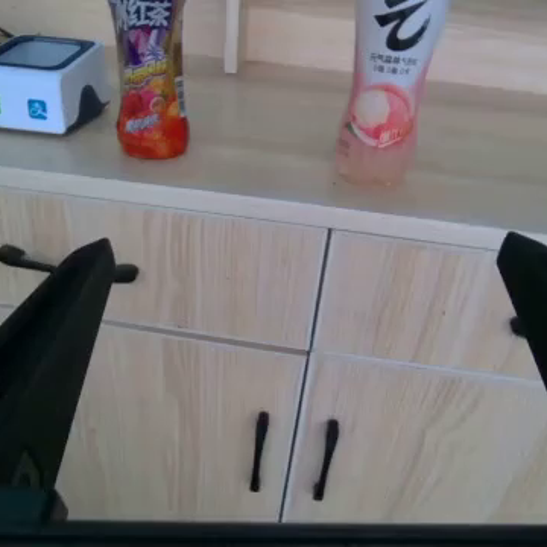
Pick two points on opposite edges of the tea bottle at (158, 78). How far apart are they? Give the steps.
True size ≈ 5.0 cm
Edge pixels: (119, 80), (181, 78)
Size in pixels = sqrt((181 - 119)^2 + (80 - 78)^2) = 62 px
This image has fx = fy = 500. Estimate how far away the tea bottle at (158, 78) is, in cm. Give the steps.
Distance = focal length * true size / size in pixels = 500 * 5.0 / 62 = 40.3 cm
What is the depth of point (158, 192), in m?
0.392
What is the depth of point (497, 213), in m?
0.404
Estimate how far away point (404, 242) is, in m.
0.397
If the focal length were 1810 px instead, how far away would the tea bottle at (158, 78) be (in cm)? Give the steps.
Distance = focal length * true size / size in pixels = 1810 * 5.0 / 62 = 146.0 cm
